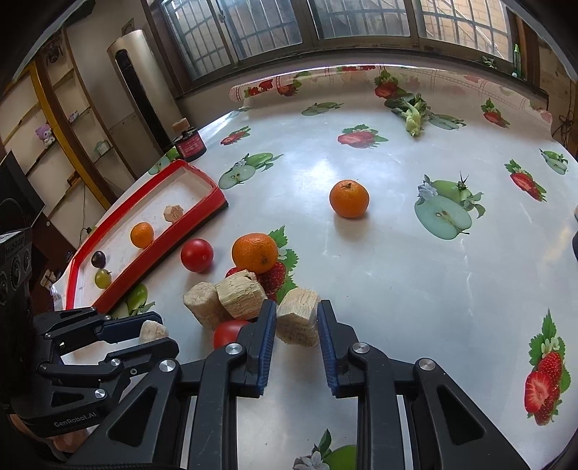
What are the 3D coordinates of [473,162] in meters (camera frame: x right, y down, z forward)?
(0.238, -0.115, 0.208)

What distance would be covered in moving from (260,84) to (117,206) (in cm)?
44.4

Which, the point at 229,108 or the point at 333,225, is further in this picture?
the point at 229,108

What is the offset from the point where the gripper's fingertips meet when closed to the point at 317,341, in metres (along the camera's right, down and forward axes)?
(0.013, 0.022, 0.002)

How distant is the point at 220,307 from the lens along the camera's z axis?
144 mm

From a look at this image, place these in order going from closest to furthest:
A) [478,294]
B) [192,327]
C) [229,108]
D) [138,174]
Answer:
[478,294], [192,327], [229,108], [138,174]

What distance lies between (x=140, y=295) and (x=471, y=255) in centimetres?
33.1

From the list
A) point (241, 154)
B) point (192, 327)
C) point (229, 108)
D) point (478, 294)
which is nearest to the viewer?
point (478, 294)

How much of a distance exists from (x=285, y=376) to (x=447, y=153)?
0.317 meters

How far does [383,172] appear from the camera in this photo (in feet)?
0.752

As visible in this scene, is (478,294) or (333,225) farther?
(333,225)

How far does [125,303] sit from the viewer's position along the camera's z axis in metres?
0.204

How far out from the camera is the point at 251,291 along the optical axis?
14.2 cm

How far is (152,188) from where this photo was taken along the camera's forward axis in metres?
0.342

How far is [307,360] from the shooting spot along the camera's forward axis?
13.2 cm

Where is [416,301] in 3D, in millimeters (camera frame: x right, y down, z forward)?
(86, 37, 137)

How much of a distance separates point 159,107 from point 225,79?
0.635 m

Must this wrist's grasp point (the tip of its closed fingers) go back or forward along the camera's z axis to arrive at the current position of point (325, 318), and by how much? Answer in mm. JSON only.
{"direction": "back", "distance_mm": 23}

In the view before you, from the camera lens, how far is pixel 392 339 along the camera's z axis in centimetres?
12.7

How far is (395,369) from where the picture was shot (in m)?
0.071

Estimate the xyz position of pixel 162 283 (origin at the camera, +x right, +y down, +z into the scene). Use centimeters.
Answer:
(-14.3, 3.7, 20.7)

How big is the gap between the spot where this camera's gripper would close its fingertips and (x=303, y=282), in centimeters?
4.2

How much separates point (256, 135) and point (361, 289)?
36.5cm

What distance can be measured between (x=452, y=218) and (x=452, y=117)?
311 millimetres

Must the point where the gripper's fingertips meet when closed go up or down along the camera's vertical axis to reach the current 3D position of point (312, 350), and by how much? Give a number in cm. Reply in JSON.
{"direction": "down", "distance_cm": 3.1}

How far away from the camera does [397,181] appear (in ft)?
0.705
